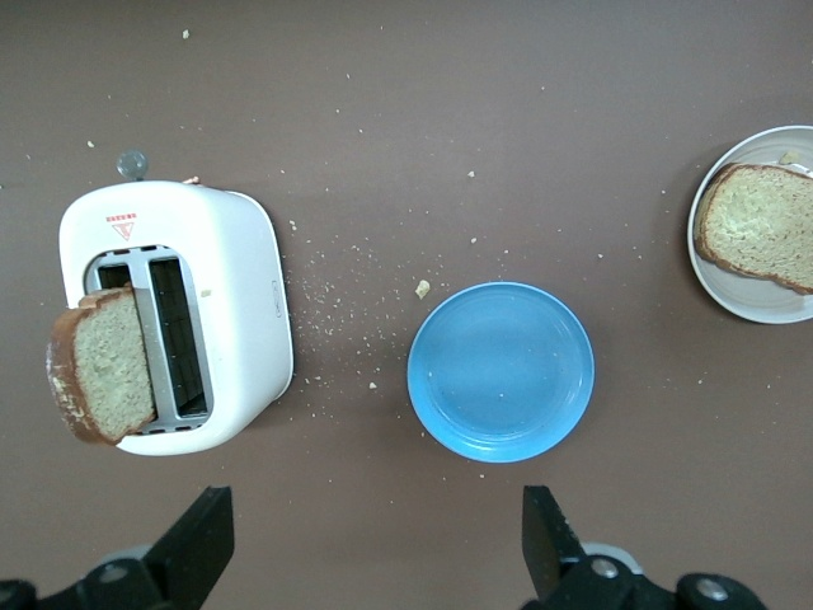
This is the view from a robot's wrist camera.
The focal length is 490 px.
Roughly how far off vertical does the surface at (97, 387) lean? 1°
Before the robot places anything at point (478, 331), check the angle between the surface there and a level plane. 6°
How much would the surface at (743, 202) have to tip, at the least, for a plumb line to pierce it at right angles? 3°
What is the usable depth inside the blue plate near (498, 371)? 18 millimeters
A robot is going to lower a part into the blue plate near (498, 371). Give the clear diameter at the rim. 187 millimeters
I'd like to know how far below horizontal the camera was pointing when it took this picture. 82°
